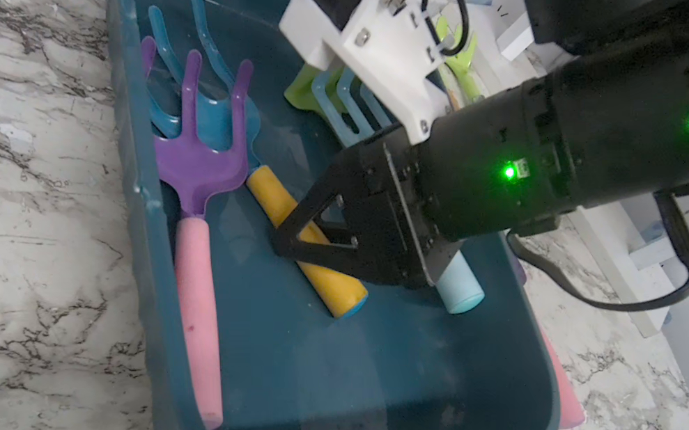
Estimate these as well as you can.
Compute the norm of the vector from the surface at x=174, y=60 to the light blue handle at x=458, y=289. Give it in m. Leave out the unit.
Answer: 0.231
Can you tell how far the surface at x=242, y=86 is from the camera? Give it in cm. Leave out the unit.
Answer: 32.9
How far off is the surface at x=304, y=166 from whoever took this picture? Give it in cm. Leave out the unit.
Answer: 34.6
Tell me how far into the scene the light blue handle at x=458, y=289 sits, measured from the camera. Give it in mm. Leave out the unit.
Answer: 319
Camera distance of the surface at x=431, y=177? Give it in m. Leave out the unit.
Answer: 0.208
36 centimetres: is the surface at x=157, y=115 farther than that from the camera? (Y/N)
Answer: N.
